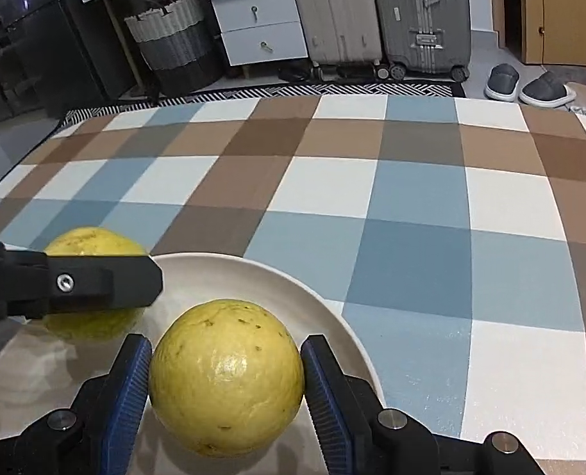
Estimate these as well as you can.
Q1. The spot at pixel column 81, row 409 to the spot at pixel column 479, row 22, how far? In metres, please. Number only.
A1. 2.572

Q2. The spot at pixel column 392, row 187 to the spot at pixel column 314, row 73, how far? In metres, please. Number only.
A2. 1.665

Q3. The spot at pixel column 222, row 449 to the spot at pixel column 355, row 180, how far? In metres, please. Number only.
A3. 0.213

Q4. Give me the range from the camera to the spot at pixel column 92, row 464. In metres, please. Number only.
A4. 0.060

